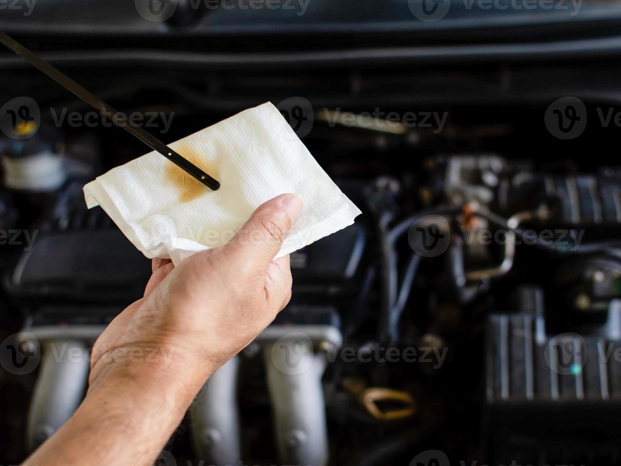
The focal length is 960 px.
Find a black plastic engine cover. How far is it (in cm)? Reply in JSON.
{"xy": [81, 268], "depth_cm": 111.3}
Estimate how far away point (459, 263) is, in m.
1.128
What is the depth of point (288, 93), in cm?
125.5
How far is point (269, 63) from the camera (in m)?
1.193
